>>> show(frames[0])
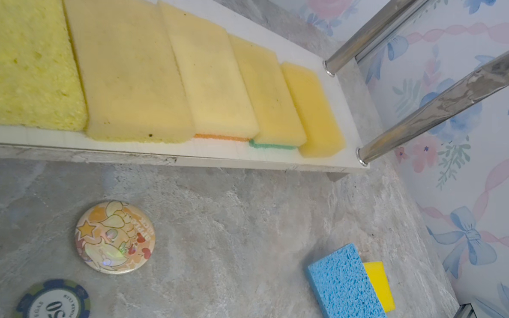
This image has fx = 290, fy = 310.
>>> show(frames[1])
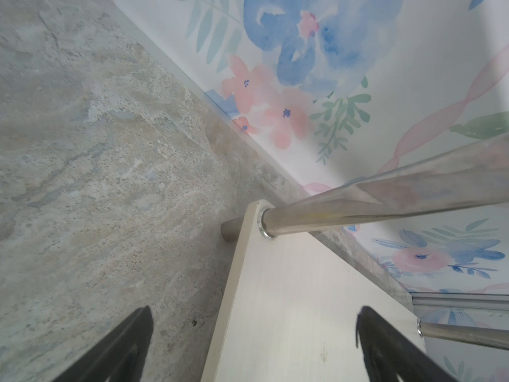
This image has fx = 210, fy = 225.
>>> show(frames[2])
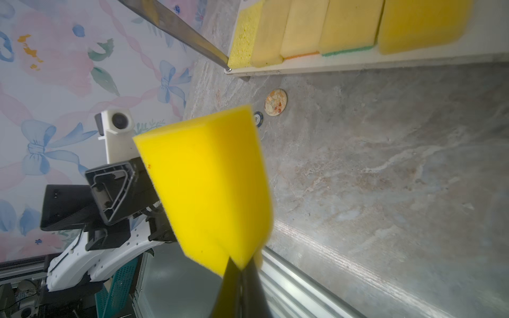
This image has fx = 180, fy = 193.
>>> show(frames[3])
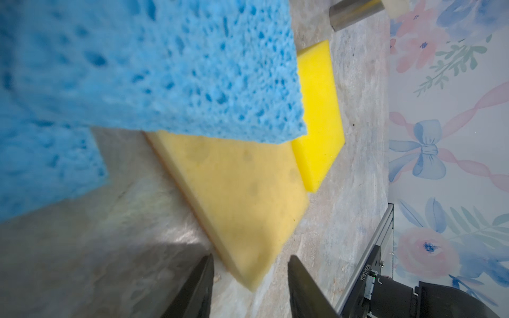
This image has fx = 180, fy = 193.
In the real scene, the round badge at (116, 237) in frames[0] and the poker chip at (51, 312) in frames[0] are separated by 6.1 centimetres, point to point.
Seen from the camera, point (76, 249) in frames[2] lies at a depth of 35.9 centimetres.
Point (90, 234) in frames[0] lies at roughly 23.8 centimetres from the camera.
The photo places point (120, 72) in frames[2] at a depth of 57.7 centimetres.
